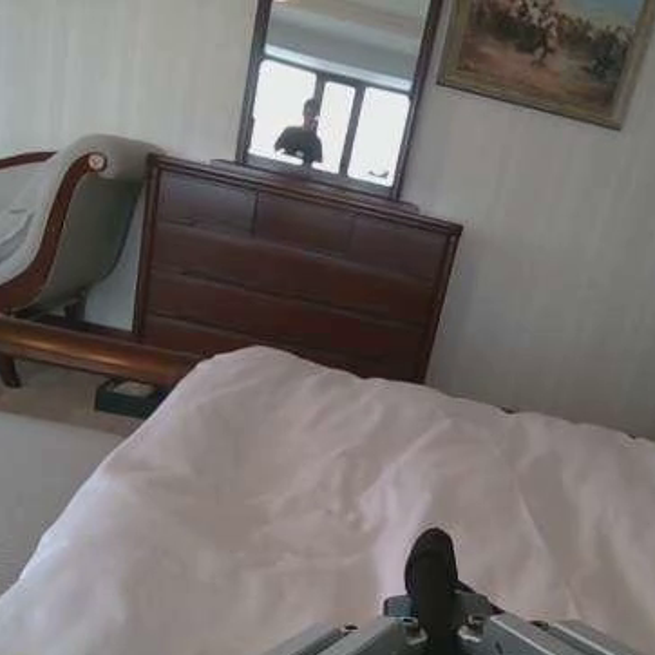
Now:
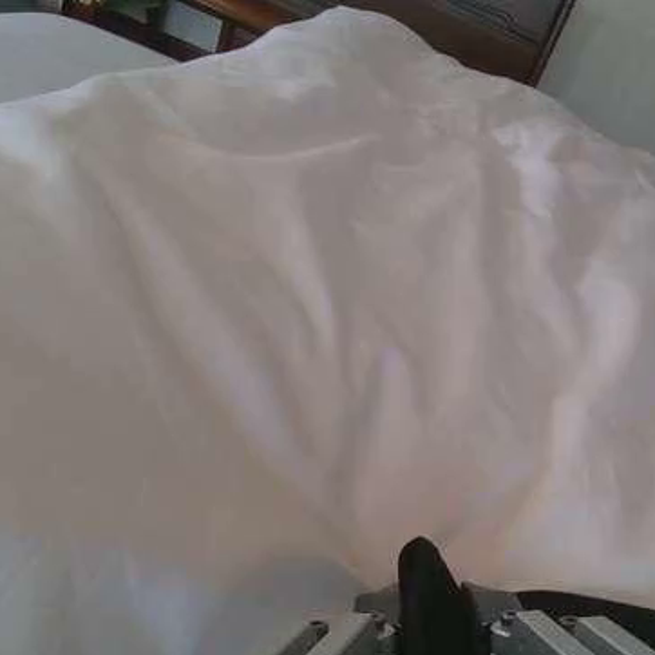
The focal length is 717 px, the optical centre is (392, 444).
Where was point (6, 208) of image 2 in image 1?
out of view
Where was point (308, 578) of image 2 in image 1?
out of view
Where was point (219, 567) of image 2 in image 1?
out of view
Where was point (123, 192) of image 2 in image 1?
out of view
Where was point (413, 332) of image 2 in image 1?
out of view
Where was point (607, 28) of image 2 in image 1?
[495, 248]
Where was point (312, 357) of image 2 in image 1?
out of view
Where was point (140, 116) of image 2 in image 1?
out of view
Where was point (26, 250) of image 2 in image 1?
out of view
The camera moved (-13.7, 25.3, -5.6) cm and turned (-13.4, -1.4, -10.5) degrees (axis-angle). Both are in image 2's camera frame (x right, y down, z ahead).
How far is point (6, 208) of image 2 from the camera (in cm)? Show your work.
Match in image 1: out of view, so can't triangulate
Estimated depth ~ 19.0 cm
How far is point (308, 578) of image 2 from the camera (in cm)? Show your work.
Match in image 1: out of view, so can't triangulate
Estimated depth ~ 18.3 cm
